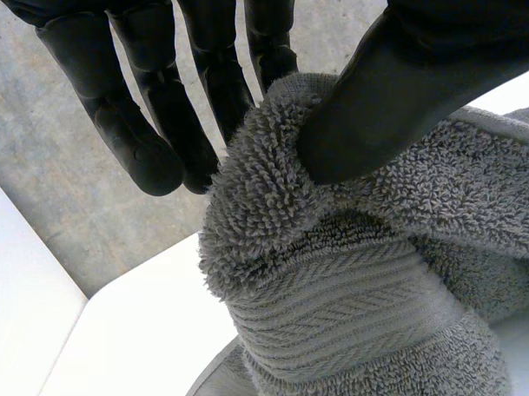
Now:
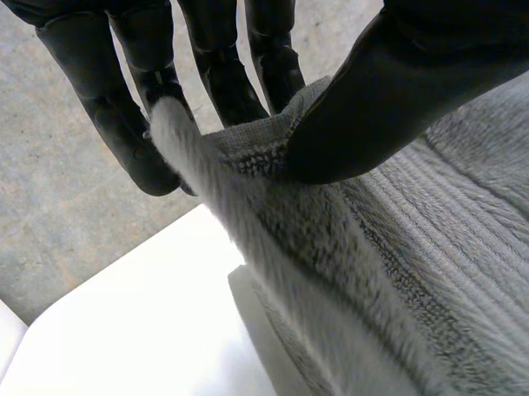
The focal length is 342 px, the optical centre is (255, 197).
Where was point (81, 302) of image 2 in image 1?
[127, 286]
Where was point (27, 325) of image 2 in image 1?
[88, 298]
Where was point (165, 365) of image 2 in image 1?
[174, 345]
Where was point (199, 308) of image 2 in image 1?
[205, 307]
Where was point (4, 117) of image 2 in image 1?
[80, 137]
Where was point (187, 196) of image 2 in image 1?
hidden
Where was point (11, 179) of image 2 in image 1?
[82, 185]
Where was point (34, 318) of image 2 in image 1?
[93, 293]
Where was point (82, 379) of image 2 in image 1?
[120, 346]
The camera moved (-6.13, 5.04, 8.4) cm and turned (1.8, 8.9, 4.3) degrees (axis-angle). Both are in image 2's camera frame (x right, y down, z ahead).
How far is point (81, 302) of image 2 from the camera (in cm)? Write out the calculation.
In image 1: (127, 286)
Lens distortion: small
With the camera's turn undone = (127, 286) rotated by (-1.8, -8.9, -4.3) degrees = (69, 317)
Disparity in y = 317 - 302 = 15 px
Pixels from centre = 317 - 197 = 120 px
Depth = (focal length · move down - pixels from centre · move ahead) / disparity = (342 · 5.04 - 120 · 8.4) / 15 = (1723.68 - 1008) / 15 = 715.68 / 15 = 47.7 cm
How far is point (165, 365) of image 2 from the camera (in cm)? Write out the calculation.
In image 1: (174, 345)
Lens distortion: small
With the camera's turn undone = (174, 345) rotated by (-1.8, -8.9, -4.3) degrees = (126, 374)
Disparity in x = 126 - 165 = -39 px
Pixels from centre = 126 - 255 = -129 px
Depth = (focal length · move right - pixels from centre · move ahead) / disparity = (342 · (-6.13) - (-129) · 8.4) / (-39) = (-2096.46 - (-1083.6)) / (-39) = -1012.86 / (-39) = 26.0 cm
